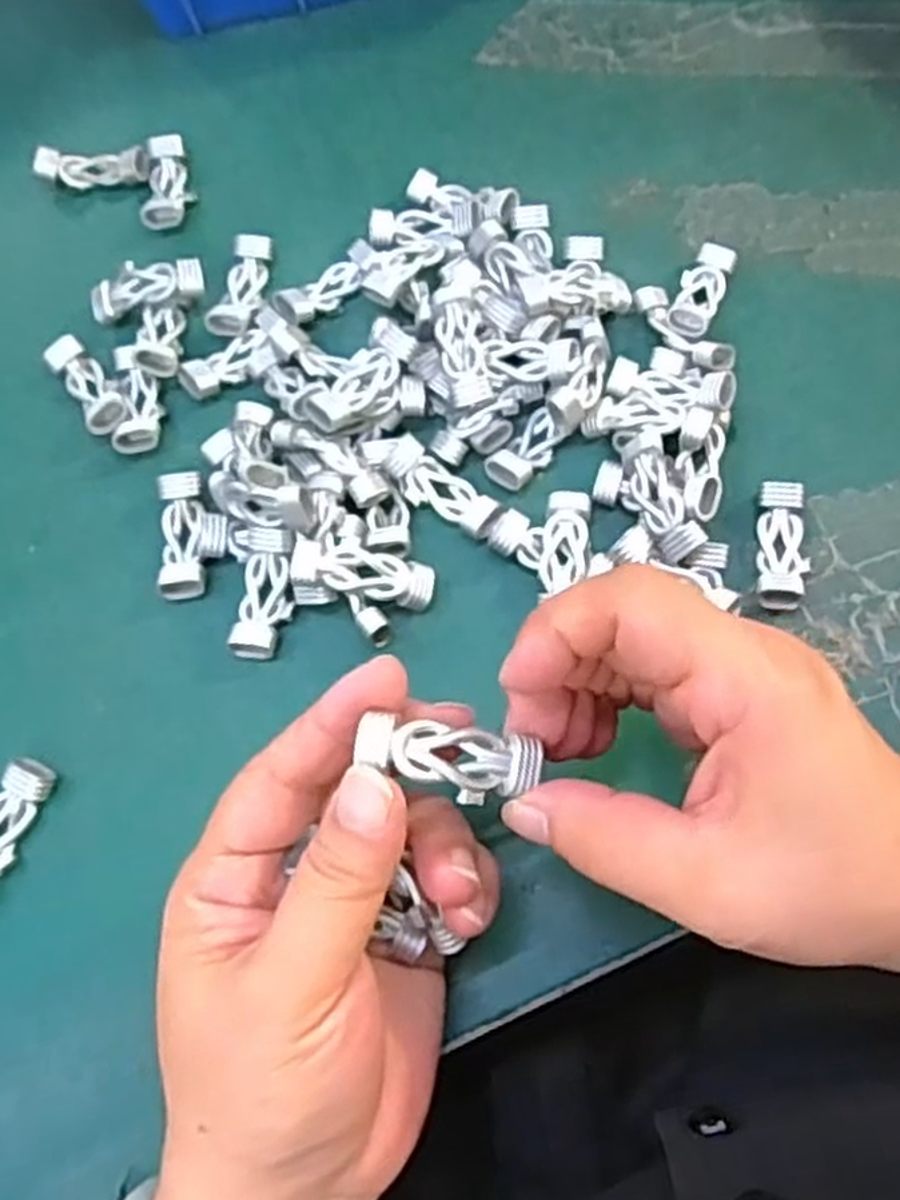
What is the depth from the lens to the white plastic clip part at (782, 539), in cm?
32.0
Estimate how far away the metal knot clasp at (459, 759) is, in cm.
23.3
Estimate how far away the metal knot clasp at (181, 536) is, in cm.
33.2
